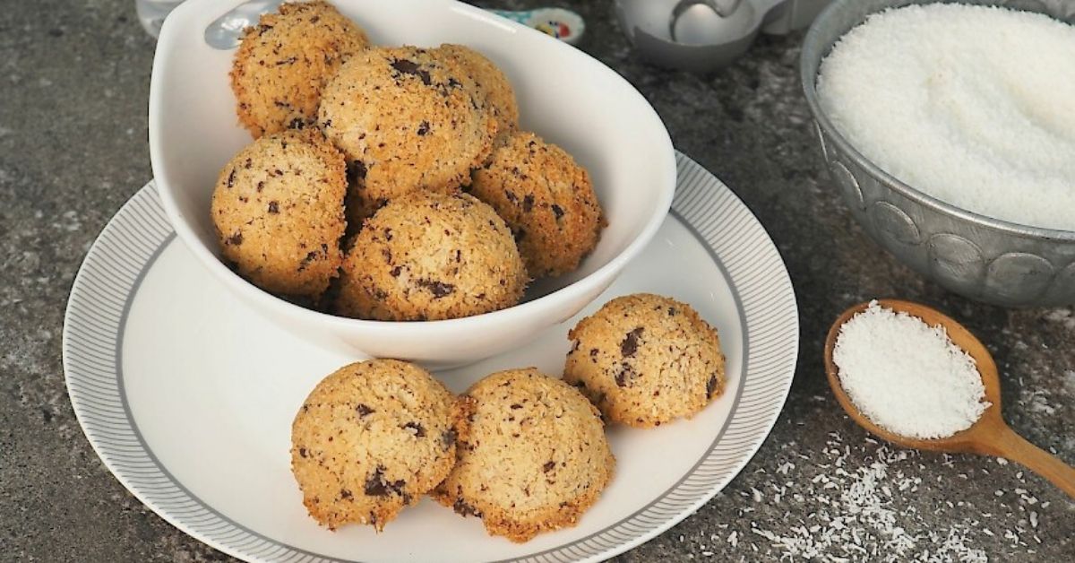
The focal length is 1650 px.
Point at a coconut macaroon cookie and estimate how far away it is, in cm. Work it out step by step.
Pixel: (431, 262)
Endpoints: (340, 274), (517, 251)
Apparent size = sqrt((517 - 340)^2 + (274 - 251)^2) = 178 px
Real size ≈ 4.8 cm
Distance from the camera = focal length * real size / apparent size = 1650 * 4.8 / 178 = 44.5 cm
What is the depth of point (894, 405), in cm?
47.3
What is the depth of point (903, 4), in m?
0.560
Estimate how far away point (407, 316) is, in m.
0.444
